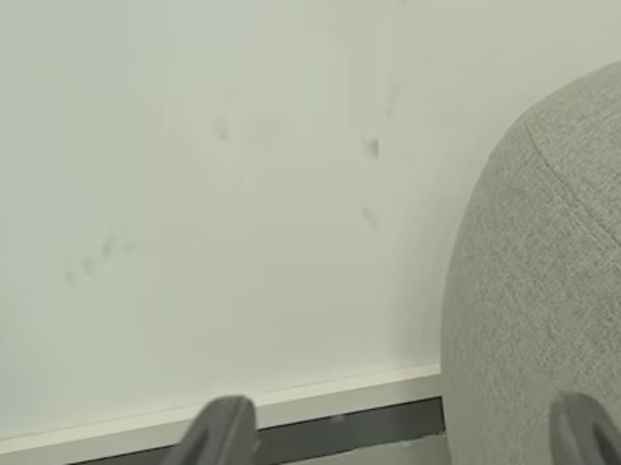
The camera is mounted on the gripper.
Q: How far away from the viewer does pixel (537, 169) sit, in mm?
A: 273 millimeters
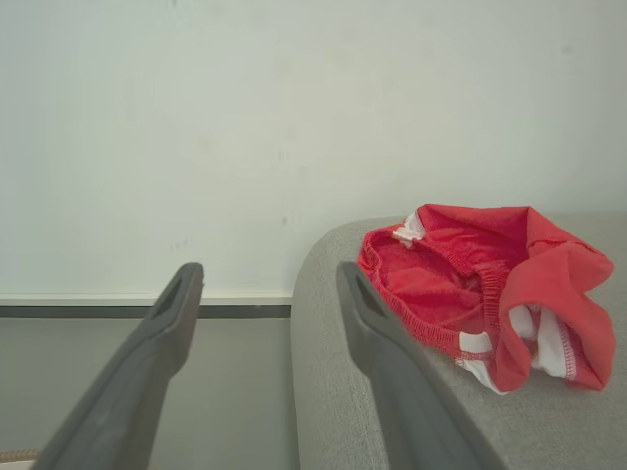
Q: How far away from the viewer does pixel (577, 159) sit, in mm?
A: 574 millimeters
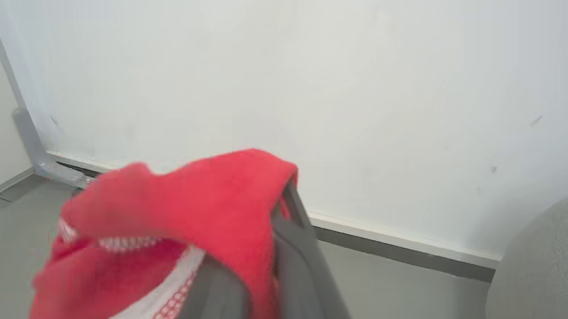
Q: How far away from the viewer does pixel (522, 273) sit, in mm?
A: 413 millimeters
